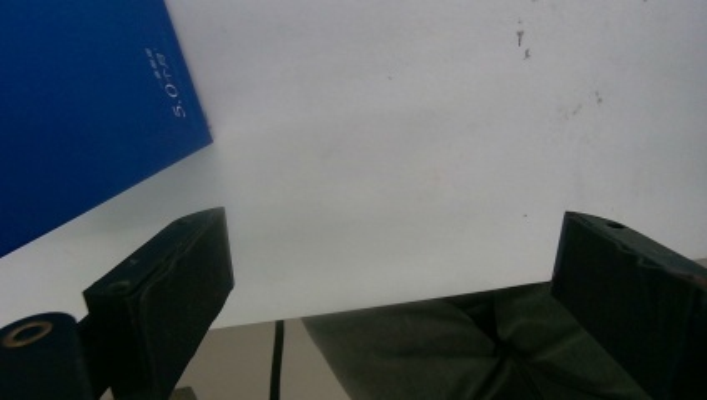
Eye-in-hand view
How far does pixel <345, 250> lie from the point of view of this shot? Answer in m. Leave out the unit.

0.246

Is it the case that pixel <82, 134> lies farther from the camera than pixel <546, 130>? Reply YES or NO.

NO

Tell me the distance between pixel <307, 29> and pixel <612, 324>. Answer in m. Leave out the unit.

0.187

What's the camera-distance offset of pixel <374, 60> beyond pixel <612, 324>? Answer in m. Leave out the unit.

0.123

Estimate the true distance between pixel <456, 245> and pixel <82, 134>. Answer in m. Leave out the unit.

0.209

